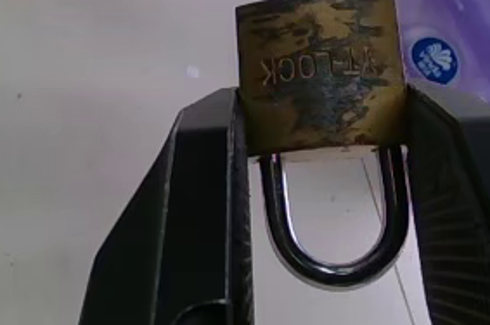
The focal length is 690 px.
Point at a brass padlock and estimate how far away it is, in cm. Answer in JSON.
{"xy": [319, 61], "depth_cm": 9.7}
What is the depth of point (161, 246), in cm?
6.7
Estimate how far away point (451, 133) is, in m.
0.077
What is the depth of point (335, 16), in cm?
9.9
